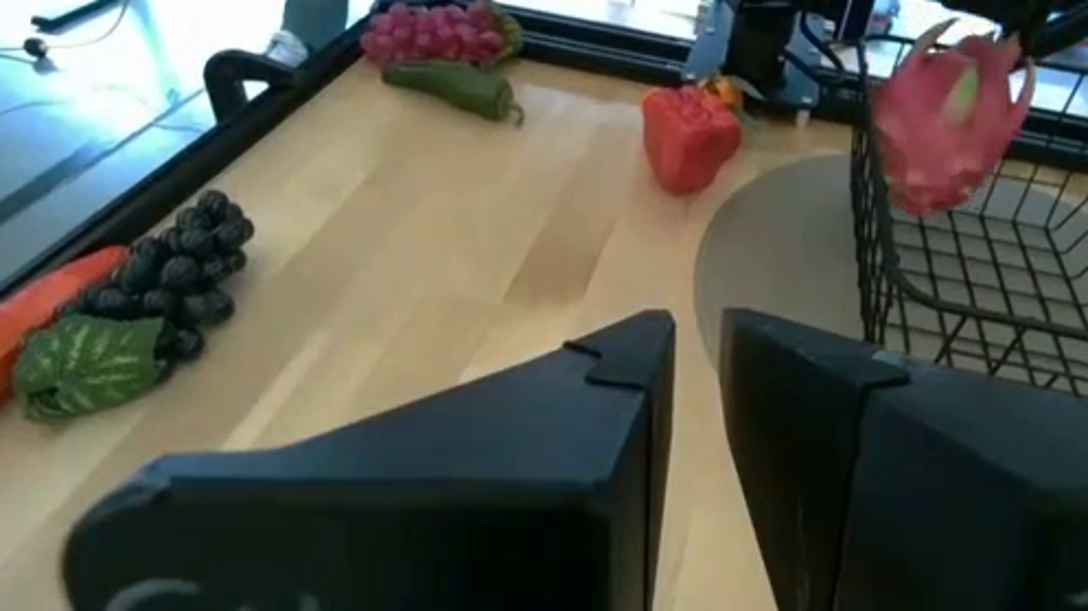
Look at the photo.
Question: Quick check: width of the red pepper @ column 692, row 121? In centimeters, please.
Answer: 7.0 centimeters

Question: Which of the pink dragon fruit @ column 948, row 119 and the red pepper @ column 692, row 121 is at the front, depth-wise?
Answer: the pink dragon fruit

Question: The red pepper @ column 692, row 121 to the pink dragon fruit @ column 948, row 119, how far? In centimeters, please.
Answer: 17.0 centimeters

